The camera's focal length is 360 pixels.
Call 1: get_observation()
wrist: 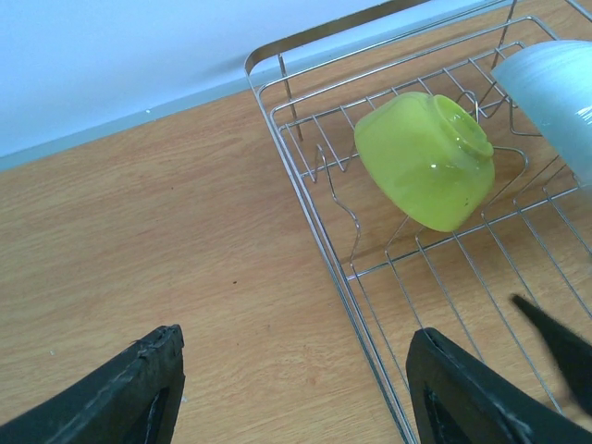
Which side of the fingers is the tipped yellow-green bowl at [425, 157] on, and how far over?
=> Right 83 mm
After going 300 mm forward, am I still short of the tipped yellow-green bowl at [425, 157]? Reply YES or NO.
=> NO
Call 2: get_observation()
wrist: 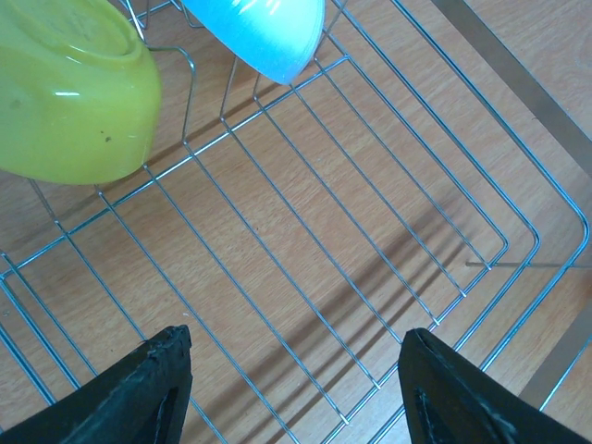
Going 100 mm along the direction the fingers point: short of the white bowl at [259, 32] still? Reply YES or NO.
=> YES
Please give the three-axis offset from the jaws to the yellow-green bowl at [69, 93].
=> Left 94 mm; up 54 mm; forward 82 mm
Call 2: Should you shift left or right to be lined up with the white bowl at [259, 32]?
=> Left
